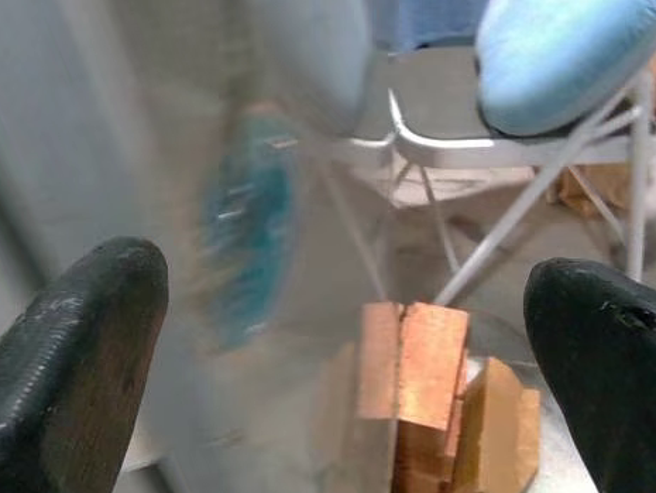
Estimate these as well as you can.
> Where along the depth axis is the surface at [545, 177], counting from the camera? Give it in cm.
80.4cm
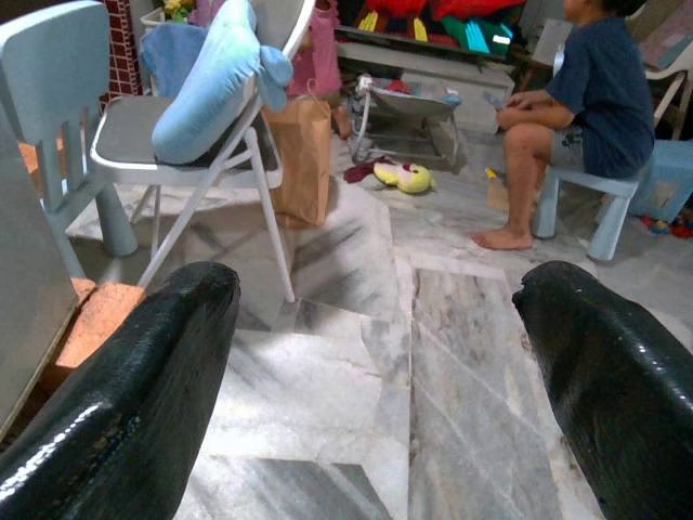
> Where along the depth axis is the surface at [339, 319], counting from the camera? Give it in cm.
113.9cm
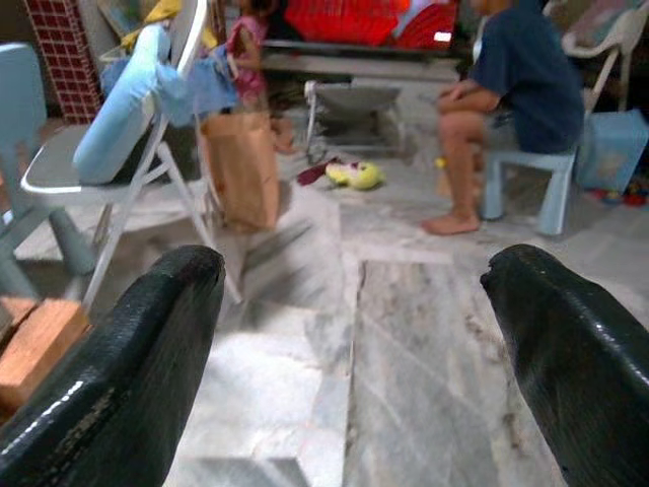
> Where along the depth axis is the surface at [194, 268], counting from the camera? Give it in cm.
8.5cm
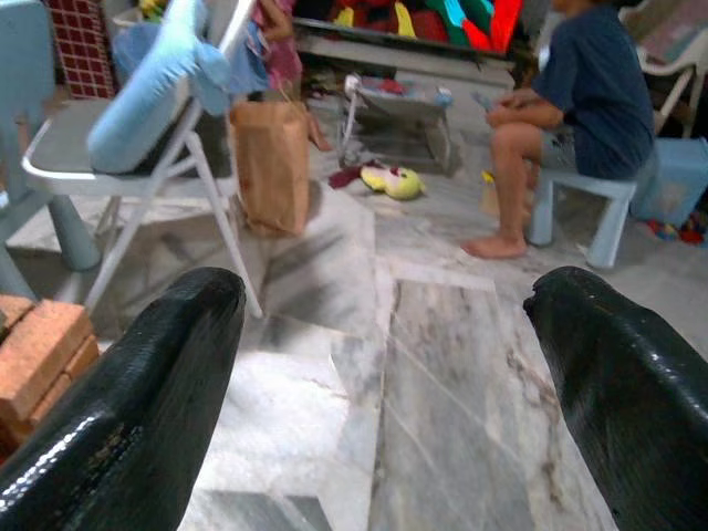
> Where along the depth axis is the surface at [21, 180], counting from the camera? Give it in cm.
90.3cm
